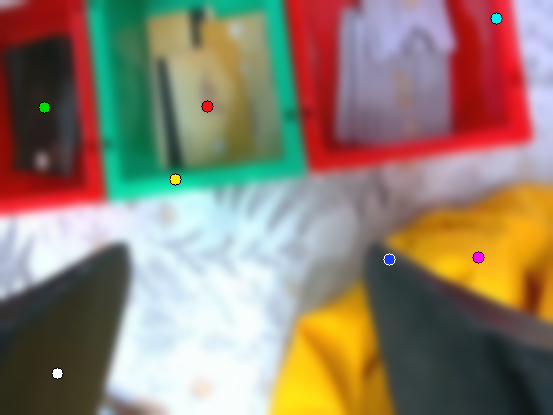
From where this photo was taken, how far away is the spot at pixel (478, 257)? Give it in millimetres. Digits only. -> 244
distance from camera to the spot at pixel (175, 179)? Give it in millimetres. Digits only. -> 267
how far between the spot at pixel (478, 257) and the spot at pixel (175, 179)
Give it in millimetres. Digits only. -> 170
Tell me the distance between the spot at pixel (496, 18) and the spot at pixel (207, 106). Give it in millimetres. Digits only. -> 194
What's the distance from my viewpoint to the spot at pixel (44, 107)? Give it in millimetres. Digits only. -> 345
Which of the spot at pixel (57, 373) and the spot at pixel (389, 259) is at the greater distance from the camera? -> spot at pixel (389, 259)
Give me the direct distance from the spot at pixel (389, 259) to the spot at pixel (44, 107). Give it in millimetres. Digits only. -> 318
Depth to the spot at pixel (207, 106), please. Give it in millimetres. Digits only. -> 338
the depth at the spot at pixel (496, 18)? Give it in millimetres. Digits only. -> 264
